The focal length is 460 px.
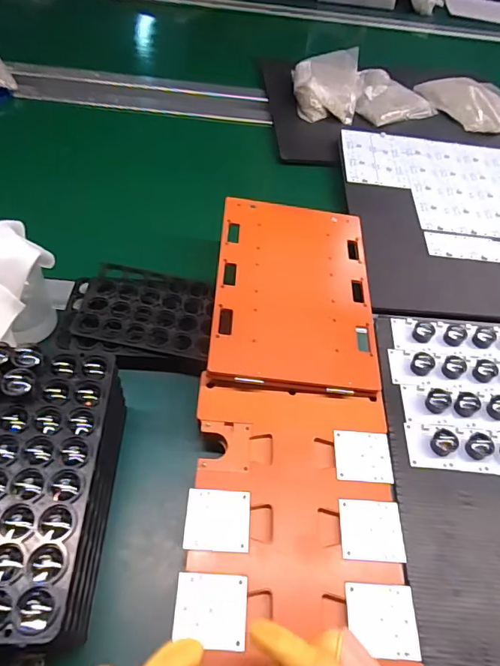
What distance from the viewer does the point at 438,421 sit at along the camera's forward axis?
45.1cm

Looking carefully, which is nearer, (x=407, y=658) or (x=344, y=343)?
(x=407, y=658)

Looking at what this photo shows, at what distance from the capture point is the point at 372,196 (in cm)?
65.2

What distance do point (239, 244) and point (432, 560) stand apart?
1.129 ft

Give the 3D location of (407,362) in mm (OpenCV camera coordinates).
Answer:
(167, 31, 489)

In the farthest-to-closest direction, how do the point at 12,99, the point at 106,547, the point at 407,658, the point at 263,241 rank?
the point at 12,99 → the point at 263,241 → the point at 106,547 → the point at 407,658

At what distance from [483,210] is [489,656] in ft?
1.766

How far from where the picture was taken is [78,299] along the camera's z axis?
19.38 inches

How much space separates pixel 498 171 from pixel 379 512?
0.597 metres

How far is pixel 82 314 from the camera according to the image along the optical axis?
0.461 metres

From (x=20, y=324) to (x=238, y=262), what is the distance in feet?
0.721

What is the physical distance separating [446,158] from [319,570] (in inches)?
25.17

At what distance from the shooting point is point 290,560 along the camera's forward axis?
0.340 meters

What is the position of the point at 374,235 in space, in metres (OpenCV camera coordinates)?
(0.164, -0.128, 0.608)

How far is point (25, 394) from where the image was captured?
337mm

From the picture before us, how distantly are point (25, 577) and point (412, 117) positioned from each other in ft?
2.810

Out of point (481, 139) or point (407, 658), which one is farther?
point (481, 139)

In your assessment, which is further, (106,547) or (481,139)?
(481,139)

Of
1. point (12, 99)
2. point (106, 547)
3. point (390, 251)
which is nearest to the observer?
point (106, 547)

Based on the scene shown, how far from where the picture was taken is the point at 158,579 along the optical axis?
1.158 feet

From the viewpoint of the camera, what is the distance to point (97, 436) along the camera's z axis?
328 mm

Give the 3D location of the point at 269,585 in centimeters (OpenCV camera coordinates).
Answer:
(1.4, 18.0, 32.8)

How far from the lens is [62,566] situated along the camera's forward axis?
0.908 feet
